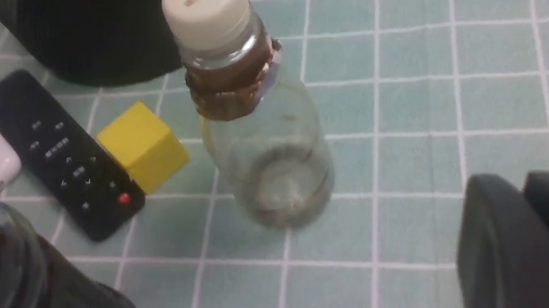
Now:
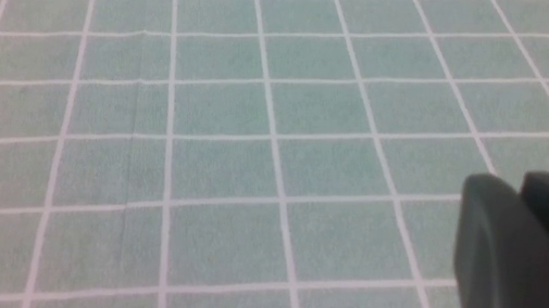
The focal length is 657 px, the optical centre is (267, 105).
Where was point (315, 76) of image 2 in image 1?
out of view
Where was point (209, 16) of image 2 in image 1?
[487, 53]
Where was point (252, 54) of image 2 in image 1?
[534, 98]
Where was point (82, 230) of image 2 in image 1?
[405, 287]
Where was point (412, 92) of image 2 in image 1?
out of view
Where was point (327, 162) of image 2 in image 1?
out of view
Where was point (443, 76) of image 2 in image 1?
out of view
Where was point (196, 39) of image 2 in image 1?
[477, 82]
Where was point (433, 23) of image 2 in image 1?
out of view
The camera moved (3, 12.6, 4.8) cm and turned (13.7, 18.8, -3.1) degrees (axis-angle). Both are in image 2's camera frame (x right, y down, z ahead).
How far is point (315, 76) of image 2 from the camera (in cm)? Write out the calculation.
In image 1: out of view, so can't triangulate
Depth by eye ~ 35.3 cm
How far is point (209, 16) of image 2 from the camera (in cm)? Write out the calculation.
In image 1: (487, 53)
Lens distortion: small
With the camera's turn undone = (487, 53) rotated by (-13.7, -18.8, 3.1) degrees = (262, 217)
Shift in y = 217 - 16 = 201 px
Pixels from centre = 217 - 105 = 112 px
Depth = (focal length * move down - pixels from centre * move ahead) / shift = (657 * 12.6 - 112 * 4.8) / 201 = (8278.2 - 537.6) / 201 = 7740.6 / 201 = 38.5 cm
